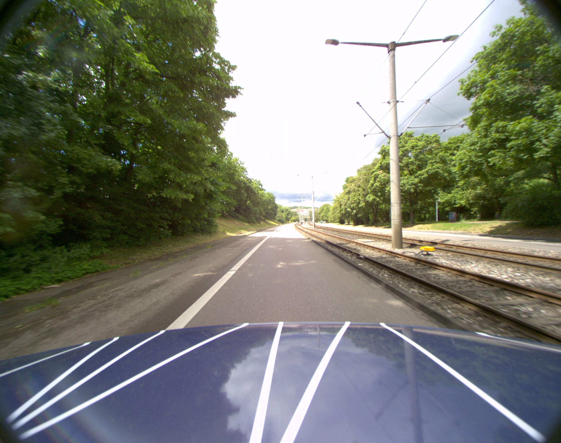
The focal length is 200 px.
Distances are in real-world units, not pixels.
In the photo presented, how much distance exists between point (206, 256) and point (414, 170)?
2954 cm

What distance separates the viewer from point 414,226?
1029 inches

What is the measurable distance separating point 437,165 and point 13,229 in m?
32.2

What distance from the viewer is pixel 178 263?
330 inches

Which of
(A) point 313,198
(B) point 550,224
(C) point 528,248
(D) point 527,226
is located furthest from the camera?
(A) point 313,198

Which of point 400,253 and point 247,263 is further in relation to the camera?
point 400,253

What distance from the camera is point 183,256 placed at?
985cm

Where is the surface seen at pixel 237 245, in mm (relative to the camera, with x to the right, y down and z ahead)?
(-3327, 1634, 14827)

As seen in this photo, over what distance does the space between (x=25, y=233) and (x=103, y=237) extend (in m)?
3.28

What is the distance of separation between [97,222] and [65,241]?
2.56 meters

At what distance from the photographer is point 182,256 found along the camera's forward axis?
1007 cm

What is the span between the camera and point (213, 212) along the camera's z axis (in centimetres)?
1978

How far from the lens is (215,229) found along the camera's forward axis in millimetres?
21257

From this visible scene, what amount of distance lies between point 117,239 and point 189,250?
3758 mm

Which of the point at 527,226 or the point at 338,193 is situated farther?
the point at 338,193

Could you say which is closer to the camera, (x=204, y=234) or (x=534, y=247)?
(x=534, y=247)

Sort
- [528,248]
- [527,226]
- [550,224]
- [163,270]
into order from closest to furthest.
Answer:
[163,270]
[528,248]
[550,224]
[527,226]

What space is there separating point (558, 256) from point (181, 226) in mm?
17747

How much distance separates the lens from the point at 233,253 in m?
11.0

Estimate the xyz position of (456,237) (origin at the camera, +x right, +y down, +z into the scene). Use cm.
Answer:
(1314, 104, 1476)

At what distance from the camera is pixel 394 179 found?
375 inches

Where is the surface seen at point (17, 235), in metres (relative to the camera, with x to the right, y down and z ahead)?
(-6.14, 0.27, 4.58)

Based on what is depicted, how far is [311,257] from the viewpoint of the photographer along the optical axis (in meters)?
8.95
